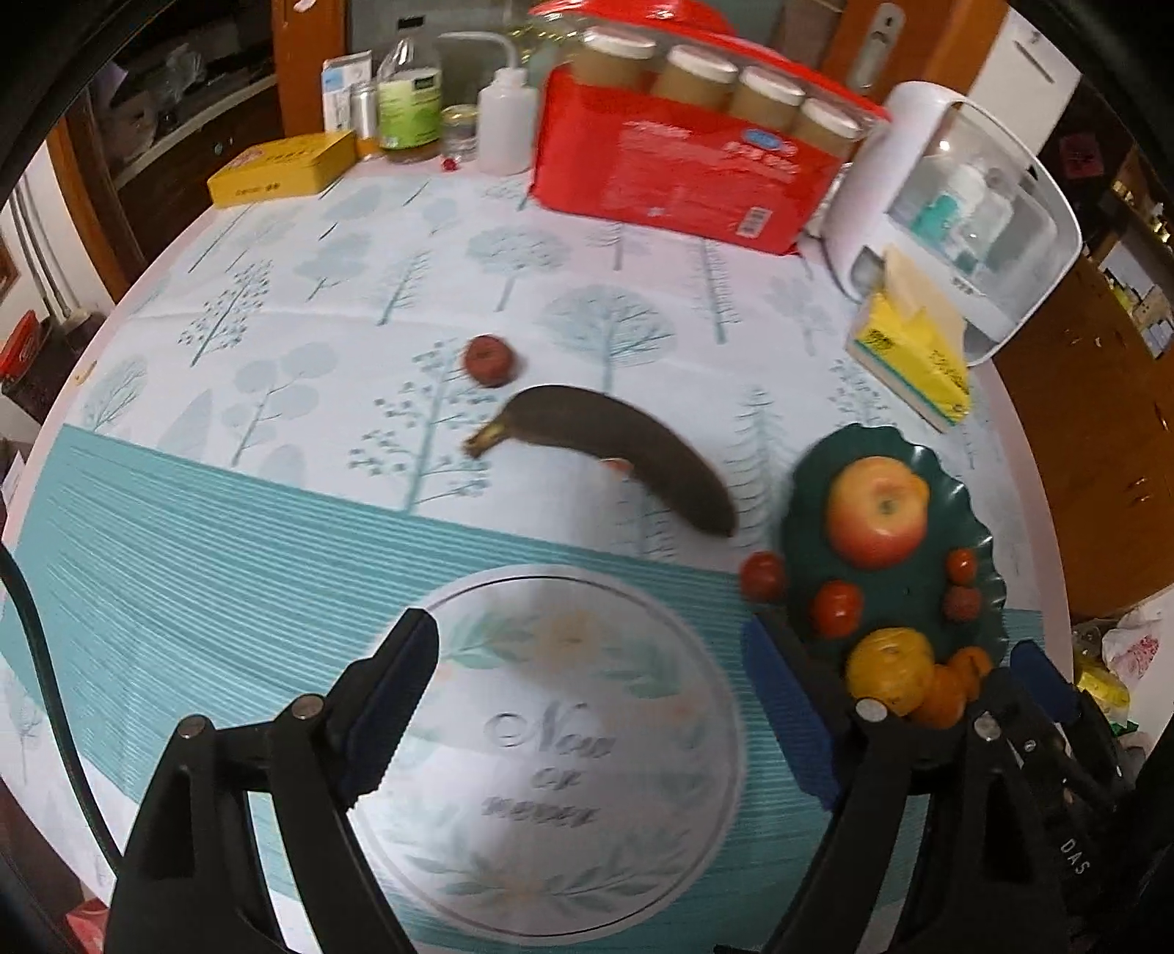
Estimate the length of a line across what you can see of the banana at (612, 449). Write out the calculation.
Actual size ≈ 12.8 cm
Edge pixels: (499, 412), (724, 486)
Size in pixels = √((724 − 499)² + (486 − 412)²) = 237 px
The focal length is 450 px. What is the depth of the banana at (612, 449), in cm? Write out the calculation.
Distance = focal length × actual size ÷ size in pixels = 450 × 12.8 ÷ 237 = 24.3 cm
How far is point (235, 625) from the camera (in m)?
0.181
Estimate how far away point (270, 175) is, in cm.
31.6
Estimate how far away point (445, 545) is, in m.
0.222
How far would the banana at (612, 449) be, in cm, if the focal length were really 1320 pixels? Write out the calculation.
Distance = focal length × actual size ÷ size in pixels = 1320 × 12.8 ÷ 237 = 71.3 cm
